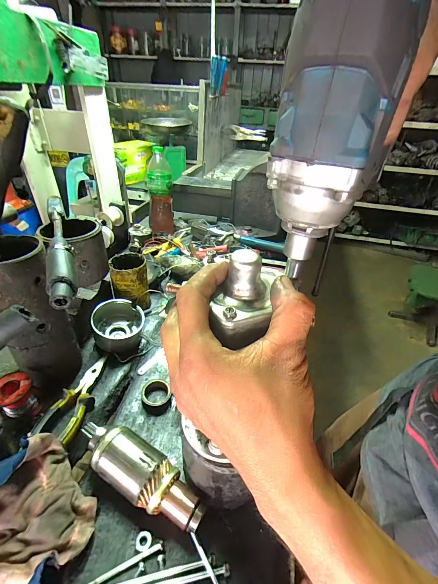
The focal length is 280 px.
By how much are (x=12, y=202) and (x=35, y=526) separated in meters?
0.778

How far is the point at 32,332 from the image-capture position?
0.384m

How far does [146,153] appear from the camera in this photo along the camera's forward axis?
1.607 m

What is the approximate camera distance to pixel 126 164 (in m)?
1.545

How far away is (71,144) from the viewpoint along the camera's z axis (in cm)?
106.1

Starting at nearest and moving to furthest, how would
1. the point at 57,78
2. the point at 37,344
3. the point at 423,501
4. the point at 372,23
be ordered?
the point at 372,23, the point at 423,501, the point at 37,344, the point at 57,78

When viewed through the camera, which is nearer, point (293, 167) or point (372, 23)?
point (372, 23)

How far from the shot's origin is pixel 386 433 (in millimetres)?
379

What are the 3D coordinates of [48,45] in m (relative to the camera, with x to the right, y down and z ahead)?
(-0.407, -0.588, 0.658)

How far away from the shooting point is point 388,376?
5.333ft

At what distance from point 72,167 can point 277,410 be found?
2364mm

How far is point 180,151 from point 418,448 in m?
1.585

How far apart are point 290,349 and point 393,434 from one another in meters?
0.305

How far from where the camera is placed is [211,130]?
1469 millimetres

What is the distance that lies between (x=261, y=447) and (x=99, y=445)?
10.76 inches

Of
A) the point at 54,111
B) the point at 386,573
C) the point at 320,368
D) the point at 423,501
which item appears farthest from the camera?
the point at 320,368

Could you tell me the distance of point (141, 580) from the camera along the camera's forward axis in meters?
0.285

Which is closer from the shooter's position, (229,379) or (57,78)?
(229,379)

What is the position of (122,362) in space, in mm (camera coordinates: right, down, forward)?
(-174, 127, 499)

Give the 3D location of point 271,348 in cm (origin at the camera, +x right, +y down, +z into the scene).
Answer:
(3.2, 3.5, 17.0)

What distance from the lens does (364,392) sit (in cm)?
149.7

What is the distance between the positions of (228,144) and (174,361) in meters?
1.910

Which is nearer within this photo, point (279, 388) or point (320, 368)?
point (279, 388)
